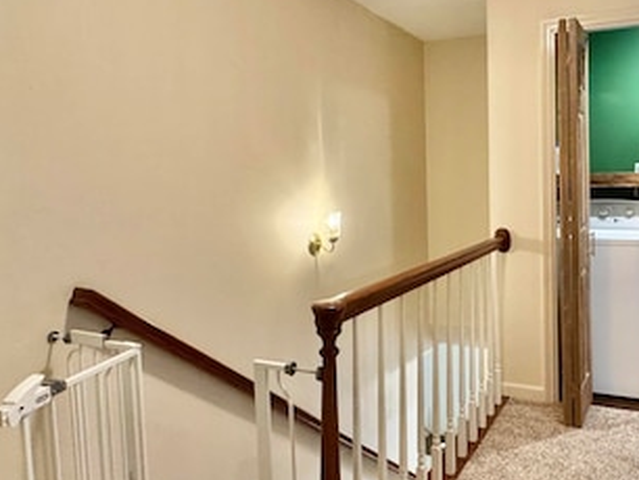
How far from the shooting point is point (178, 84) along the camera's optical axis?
91.2 inches

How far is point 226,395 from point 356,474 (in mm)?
1110

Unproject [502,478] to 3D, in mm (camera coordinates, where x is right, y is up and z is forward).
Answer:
(757, -963, 2100)

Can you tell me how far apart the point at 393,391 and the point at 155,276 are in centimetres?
218

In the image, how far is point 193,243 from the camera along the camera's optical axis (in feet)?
8.01

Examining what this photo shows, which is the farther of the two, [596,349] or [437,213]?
[437,213]

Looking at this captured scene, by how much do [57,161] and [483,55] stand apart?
10.4 ft

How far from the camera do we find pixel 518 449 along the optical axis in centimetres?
230

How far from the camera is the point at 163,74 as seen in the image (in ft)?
7.39

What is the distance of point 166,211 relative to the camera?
7.59 ft

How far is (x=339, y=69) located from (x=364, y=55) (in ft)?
1.12

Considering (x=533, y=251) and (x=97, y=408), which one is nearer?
(x=97, y=408)

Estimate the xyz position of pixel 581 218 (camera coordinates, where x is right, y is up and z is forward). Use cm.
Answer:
(125, 10, 231)

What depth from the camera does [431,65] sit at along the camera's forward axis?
4.21 m

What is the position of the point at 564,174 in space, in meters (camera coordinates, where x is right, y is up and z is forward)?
(1.16, 0.31, 2.28)

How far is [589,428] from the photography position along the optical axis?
7.93 ft

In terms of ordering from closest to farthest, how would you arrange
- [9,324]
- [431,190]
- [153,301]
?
[9,324] < [153,301] < [431,190]

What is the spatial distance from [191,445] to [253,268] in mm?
812

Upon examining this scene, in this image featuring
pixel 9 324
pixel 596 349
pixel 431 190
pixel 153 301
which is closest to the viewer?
pixel 9 324

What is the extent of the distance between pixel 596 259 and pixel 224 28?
2202 mm

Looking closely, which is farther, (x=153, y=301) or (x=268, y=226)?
(x=268, y=226)

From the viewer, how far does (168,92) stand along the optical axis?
2.28 metres

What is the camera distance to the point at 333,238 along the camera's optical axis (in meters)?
3.25
